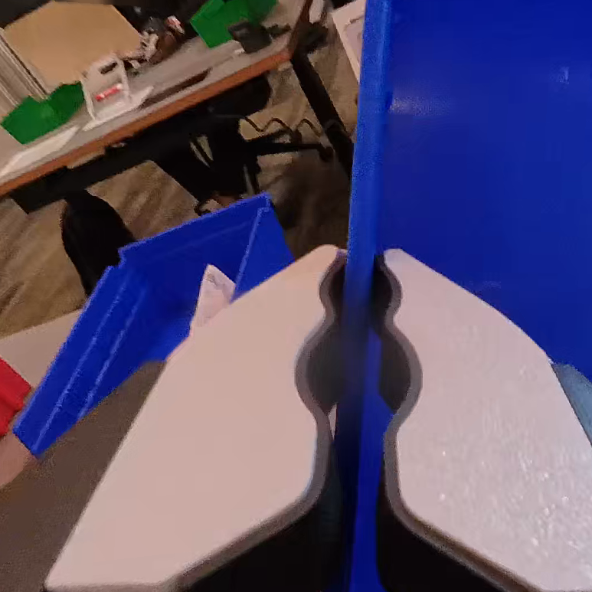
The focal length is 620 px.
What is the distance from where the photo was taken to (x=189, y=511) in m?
0.07

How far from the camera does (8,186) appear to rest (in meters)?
2.03

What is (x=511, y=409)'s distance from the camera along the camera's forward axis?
0.272 feet

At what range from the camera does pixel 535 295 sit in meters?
0.21

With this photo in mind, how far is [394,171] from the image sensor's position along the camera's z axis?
212 millimetres

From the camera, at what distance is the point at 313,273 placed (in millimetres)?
116

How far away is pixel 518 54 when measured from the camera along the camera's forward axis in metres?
0.21

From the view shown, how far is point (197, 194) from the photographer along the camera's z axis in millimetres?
2484

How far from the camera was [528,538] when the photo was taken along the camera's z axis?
0.07m
